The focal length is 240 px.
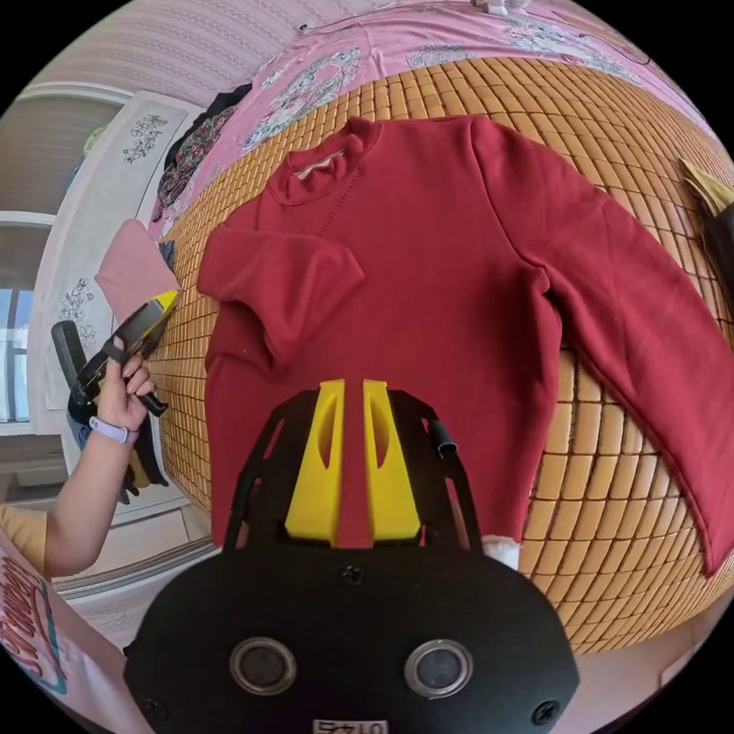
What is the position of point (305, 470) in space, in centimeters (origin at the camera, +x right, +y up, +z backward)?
(-1.9, -3.3, -7.1)

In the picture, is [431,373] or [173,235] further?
[173,235]

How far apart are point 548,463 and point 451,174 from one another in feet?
0.88

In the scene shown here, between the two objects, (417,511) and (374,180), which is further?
(374,180)

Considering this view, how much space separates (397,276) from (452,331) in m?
0.07

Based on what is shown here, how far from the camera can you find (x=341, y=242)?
23.9 cm

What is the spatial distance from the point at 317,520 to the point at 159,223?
4.049 feet

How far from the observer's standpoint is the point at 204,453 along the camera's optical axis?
38.0 centimetres

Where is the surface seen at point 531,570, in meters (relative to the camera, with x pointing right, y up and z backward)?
(0.156, -0.183, -0.147)

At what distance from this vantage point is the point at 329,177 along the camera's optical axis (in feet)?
0.82

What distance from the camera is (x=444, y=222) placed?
0.628ft

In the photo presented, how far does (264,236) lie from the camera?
0.25 meters

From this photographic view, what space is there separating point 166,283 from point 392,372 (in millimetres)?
554

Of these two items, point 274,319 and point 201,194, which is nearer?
point 274,319

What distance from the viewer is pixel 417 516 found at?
5.9 cm

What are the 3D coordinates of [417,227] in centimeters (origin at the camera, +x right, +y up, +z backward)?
(4.7, 12.8, -20.3)

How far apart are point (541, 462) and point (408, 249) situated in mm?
212

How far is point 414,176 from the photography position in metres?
0.20

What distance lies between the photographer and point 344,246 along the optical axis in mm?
231

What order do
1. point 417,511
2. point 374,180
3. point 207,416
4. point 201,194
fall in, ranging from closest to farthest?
point 417,511 < point 374,180 < point 207,416 < point 201,194

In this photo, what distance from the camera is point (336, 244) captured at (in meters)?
0.23

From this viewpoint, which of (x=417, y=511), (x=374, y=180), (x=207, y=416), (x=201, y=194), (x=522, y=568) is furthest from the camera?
(x=201, y=194)

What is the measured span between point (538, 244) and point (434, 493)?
200 mm
